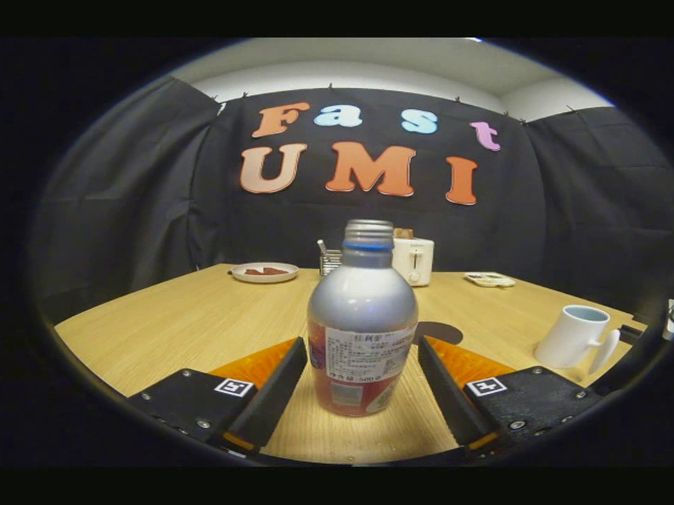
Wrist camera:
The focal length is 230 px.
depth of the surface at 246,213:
1000 mm
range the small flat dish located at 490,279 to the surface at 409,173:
603 mm
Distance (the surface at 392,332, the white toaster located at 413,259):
558 mm
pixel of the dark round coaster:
440,331
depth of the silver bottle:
117 mm
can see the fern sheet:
no
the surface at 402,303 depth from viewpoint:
120 mm
